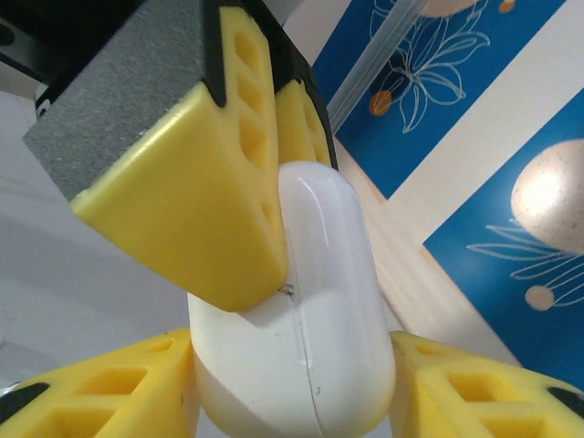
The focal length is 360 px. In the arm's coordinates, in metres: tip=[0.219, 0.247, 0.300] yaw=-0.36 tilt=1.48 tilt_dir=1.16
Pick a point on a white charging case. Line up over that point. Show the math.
White charging case: pixel (309, 302)
Where the gripper would land: (295, 347)
Gap right in the picture ≈ -0.012 m, ignoring height (the point only appears right of the landing spot because of the viewpoint)
Gap up in the picture ≈ -0.009 m, ignoring height (the point only appears above the landing spot because of the viewpoint)
Picture right, in the arm's axes = (cos(yaw), sin(yaw)) = (cos(-0.36), sin(-0.36)) = (0.936, -0.352)
Picture up, in the arm's axes = (-sin(yaw), cos(yaw)) = (0.352, 0.936)
Move = gap right * picture right + gap up * picture up = -0.012 * (0.936, -0.352) + (-0.009) * (0.352, 0.936) = (-0.014, -0.004) m
Goal = tip + move = (0.219, 0.247) + (-0.014, -0.004) = (0.205, 0.243) m
Distance to move = sqrt((-0.014)^2 + (-0.004)^2) = 0.015 m
Lined up to begin with (within 0.02 m)? 0.015 < 0.02, so yes
